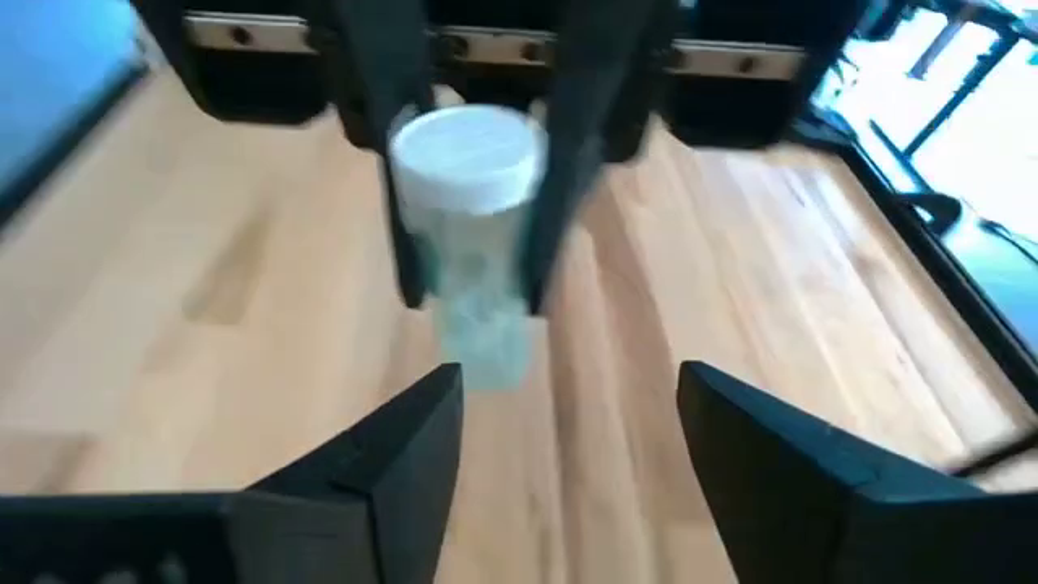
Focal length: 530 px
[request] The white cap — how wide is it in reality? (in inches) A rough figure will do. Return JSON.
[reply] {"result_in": 1}
